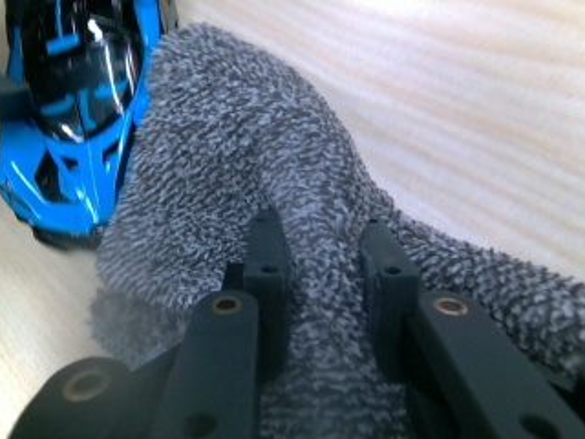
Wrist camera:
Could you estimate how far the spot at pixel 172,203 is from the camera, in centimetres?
9.7 cm
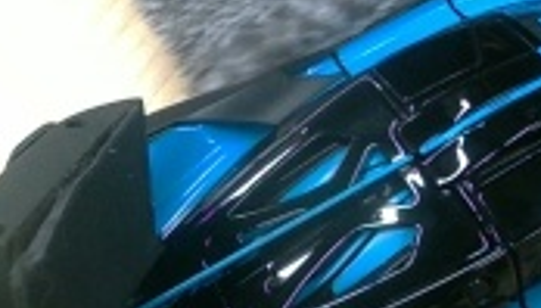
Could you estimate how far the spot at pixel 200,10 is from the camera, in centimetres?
11.9 cm
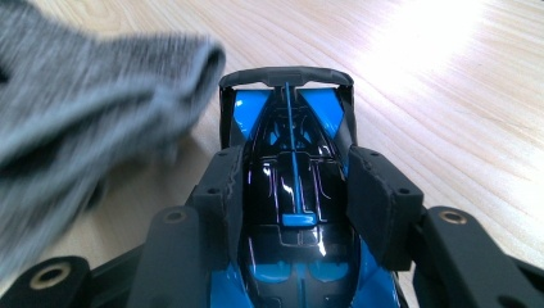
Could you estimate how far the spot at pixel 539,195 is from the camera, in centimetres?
13.7 cm
